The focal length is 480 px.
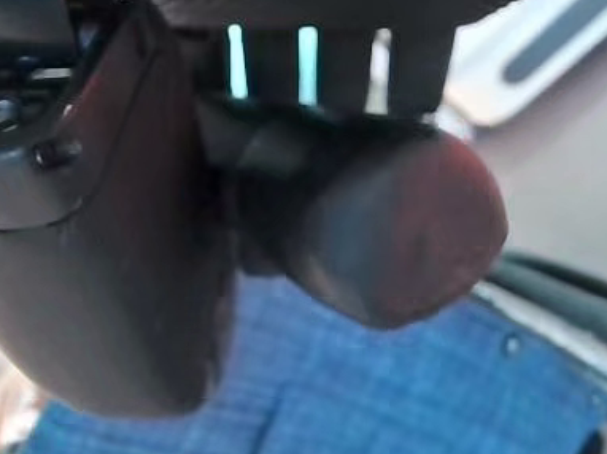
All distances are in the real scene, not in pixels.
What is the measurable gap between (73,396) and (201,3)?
0.201ft

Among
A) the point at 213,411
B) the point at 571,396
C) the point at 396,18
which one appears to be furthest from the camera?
the point at 571,396

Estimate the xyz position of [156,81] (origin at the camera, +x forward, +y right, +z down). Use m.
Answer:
(0.060, -0.019, -0.019)

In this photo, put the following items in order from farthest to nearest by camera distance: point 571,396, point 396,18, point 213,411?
point 571,396 > point 213,411 > point 396,18

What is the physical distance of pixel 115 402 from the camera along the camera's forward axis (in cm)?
7.3

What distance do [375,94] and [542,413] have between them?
0.897 ft

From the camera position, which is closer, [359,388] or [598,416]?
[359,388]

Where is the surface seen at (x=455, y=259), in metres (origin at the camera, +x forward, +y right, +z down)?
(0.075, 0.023, 0.005)

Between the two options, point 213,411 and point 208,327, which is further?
point 213,411

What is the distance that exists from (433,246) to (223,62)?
0.202 ft

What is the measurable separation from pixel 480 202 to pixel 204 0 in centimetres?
5.2

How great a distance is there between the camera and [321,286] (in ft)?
0.234

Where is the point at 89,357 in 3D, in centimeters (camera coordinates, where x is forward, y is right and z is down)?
(6.7, -3.0, 1.8)

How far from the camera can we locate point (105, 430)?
17.1cm

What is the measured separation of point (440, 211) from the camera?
0.240 feet

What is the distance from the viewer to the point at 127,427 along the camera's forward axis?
0.577ft

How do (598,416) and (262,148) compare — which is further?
(598,416)

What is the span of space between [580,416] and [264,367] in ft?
0.811

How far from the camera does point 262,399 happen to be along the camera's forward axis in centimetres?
20.9

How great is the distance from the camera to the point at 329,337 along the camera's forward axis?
0.739 feet

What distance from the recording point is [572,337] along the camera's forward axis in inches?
11.74

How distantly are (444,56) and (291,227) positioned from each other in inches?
2.15

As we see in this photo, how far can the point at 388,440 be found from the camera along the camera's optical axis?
0.811 ft
